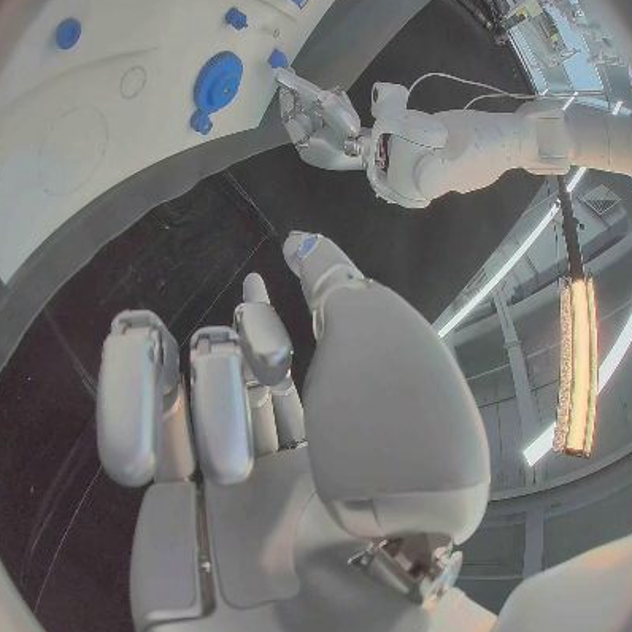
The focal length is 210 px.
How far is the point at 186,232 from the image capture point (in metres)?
0.686

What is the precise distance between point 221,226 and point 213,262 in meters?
0.124

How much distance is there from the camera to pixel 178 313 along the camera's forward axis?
689 mm

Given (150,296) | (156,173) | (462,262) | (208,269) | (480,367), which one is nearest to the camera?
(156,173)

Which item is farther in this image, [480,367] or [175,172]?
[480,367]

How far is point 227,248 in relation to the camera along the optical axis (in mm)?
809

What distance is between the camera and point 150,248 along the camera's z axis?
59.4cm

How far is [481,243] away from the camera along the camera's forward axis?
3.384 ft

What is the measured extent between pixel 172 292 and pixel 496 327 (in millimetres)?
3323

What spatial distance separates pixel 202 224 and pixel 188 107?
0.648 meters

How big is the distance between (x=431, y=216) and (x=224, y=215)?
3.207ft

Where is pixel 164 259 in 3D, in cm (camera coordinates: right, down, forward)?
(-53.5, -16.2, 63.6)

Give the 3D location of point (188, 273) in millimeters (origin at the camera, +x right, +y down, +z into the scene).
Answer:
(-473, -126, 706)

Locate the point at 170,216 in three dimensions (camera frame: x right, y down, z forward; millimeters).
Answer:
(-521, -288, 635)

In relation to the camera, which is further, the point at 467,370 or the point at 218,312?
the point at 467,370

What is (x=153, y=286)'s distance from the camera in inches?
24.34

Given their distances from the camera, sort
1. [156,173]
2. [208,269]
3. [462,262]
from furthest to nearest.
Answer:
[462,262] > [208,269] > [156,173]

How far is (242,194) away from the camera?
829mm

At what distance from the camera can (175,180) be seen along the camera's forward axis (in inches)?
9.40

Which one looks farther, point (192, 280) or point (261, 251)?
point (261, 251)

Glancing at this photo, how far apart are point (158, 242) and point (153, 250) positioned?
0.028m

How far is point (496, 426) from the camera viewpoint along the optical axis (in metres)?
2.005

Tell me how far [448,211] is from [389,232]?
13.84 inches
